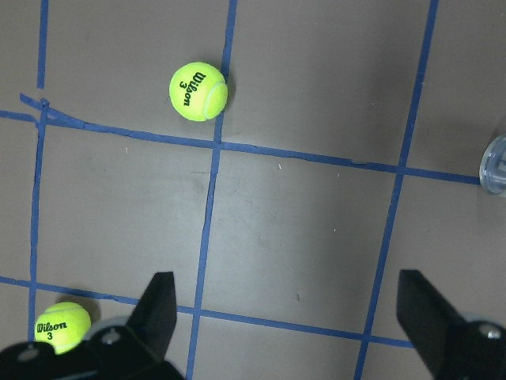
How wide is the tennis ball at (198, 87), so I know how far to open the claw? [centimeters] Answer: Around 7 cm.
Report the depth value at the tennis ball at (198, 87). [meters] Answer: Around 0.40 m.
